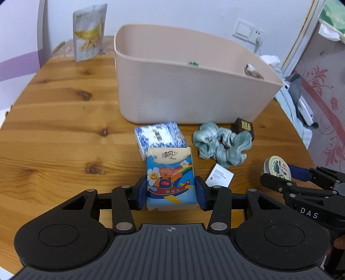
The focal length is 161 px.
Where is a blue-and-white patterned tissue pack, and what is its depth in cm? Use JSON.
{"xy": [159, 135], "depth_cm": 22.1}
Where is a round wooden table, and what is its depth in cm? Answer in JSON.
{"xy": [54, 137], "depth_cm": 20.6}
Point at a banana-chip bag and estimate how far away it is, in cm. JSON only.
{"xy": [89, 32], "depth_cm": 30.7}
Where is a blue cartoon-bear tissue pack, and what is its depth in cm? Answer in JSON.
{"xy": [170, 178], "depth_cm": 14.0}
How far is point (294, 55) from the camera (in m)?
0.60
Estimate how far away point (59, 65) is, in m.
0.33
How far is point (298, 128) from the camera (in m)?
0.50
